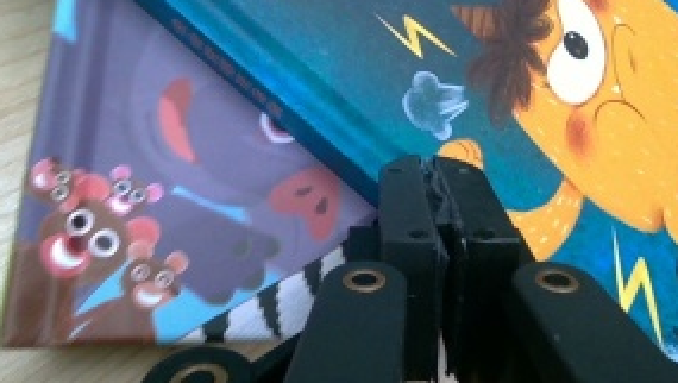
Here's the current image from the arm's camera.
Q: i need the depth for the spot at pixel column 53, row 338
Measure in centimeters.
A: Maybe 9.0 centimeters.
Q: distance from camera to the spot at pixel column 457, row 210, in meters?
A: It's roughly 0.081 meters from the lens.
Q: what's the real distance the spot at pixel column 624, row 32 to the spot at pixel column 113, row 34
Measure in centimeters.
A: I'd say 14.0 centimeters.
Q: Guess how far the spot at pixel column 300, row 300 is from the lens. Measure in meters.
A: It's roughly 0.104 meters from the lens.
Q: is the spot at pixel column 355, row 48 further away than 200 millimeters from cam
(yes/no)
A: No.
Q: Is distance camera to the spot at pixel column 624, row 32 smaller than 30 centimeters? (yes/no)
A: Yes.
